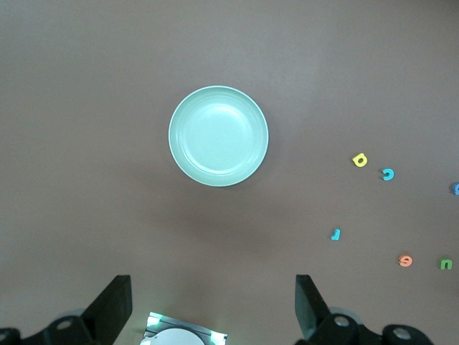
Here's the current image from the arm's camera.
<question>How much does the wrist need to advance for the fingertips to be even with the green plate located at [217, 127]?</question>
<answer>0.412 meters</answer>
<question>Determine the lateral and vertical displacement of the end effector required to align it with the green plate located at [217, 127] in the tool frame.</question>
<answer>left: 0.019 meters; up: 0.124 meters</answer>
